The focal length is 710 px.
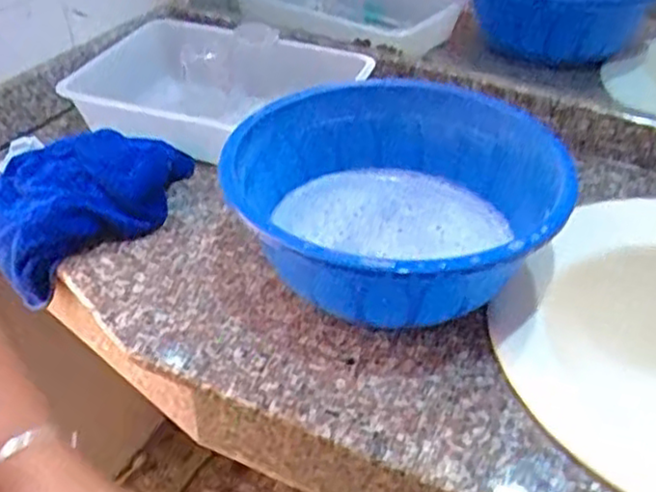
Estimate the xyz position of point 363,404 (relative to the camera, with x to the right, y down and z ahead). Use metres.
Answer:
(0.028, 0.127, 0.564)

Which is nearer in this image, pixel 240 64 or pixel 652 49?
pixel 240 64

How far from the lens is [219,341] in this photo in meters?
0.61

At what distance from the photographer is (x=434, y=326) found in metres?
0.62

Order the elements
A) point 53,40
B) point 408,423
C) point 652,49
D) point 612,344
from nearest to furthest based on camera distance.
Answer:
point 408,423
point 612,344
point 53,40
point 652,49

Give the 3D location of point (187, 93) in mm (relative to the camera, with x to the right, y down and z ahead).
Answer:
(-177, -193, 926)

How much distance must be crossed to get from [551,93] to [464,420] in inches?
17.77

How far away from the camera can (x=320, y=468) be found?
0.59 meters

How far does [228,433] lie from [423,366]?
0.611ft

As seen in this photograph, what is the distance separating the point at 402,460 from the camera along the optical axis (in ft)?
1.72

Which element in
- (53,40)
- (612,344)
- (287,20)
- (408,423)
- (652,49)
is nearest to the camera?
(408,423)

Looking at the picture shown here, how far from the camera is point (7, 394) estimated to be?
0.33 metres

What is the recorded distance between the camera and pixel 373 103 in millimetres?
739

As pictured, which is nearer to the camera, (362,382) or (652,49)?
(362,382)

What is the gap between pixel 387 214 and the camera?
2.315ft

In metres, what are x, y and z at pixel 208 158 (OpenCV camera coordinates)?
(-0.139, -0.102, 0.854)

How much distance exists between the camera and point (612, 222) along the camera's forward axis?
77.9cm

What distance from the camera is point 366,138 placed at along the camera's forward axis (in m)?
0.76

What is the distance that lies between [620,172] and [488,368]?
365mm

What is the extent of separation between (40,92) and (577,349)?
657 mm

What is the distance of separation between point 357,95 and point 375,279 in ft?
0.93

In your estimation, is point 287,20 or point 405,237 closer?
point 405,237

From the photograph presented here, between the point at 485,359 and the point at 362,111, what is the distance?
294 mm
